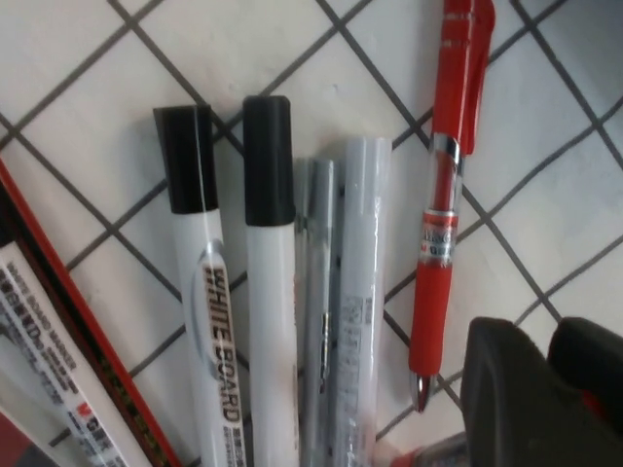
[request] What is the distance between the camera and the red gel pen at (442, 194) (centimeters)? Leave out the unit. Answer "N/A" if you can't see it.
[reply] 18.8
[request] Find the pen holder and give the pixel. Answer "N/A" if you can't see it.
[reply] N/A
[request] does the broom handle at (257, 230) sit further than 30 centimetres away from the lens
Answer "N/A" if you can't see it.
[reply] N/A
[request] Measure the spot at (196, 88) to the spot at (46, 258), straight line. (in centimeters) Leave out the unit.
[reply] 7.0
